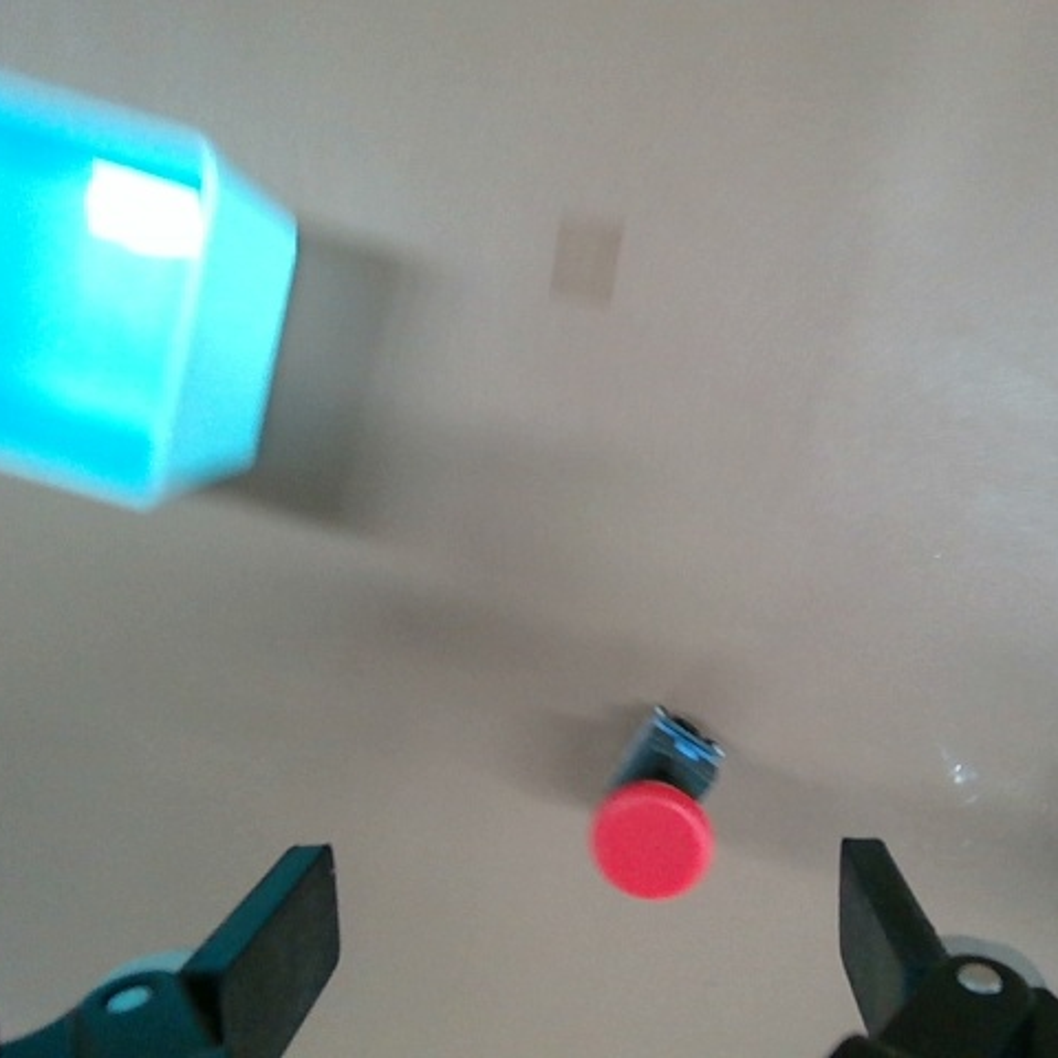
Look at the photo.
(1) the red button how wide
Solution: About 3.8 cm.
(2) Find the depth of the red button.
Solution: 26.7 cm or so.
